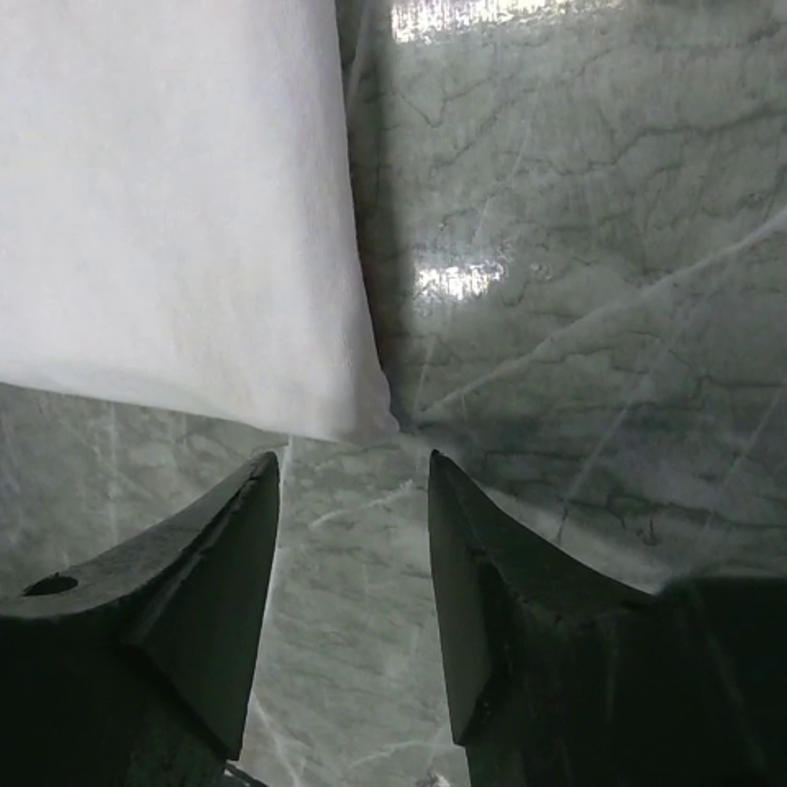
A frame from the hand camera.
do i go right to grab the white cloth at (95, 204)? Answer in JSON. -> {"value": false}
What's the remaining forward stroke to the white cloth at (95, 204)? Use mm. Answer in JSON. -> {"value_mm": 54}
